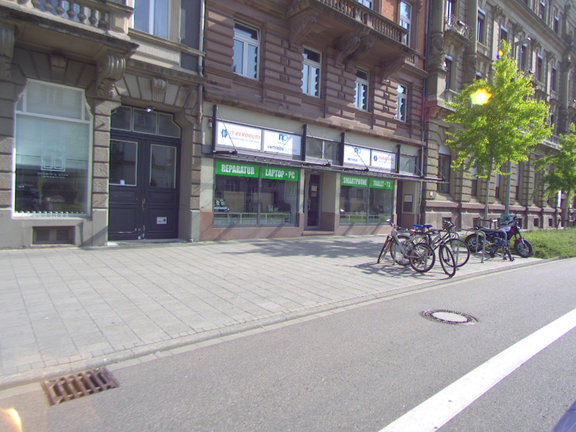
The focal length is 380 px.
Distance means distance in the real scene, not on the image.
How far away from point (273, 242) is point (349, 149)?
5735 mm

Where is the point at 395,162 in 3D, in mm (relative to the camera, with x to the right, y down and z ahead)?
(4994, -2367, 17404)

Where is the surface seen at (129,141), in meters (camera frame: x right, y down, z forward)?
(-4.54, -2.07, 10.81)

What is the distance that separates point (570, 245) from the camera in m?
14.0

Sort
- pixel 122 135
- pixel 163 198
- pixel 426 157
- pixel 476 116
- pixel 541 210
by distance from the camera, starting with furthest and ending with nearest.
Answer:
pixel 541 210
pixel 426 157
pixel 476 116
pixel 163 198
pixel 122 135

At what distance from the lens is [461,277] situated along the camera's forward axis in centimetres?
831

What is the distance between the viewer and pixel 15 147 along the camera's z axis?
871 cm

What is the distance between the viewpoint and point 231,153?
1057 centimetres

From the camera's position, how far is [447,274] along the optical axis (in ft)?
27.4

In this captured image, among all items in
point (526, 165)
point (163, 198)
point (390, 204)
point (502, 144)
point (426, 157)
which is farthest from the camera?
point (526, 165)

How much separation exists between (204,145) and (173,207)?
212 cm

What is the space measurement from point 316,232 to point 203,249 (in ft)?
18.3

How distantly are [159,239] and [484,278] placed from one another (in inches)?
347

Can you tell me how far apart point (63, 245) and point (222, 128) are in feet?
17.7

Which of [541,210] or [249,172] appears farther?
[541,210]

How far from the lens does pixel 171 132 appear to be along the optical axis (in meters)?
11.6

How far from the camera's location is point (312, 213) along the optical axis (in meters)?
16.3

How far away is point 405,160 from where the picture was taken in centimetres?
1920

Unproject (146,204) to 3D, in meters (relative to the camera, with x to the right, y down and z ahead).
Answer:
(-4.20, -0.32, 11.24)

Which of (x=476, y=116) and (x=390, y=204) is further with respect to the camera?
(x=390, y=204)

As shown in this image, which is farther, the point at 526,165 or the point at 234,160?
the point at 526,165

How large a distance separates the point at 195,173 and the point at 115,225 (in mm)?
2640

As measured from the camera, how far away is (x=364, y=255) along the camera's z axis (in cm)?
1041
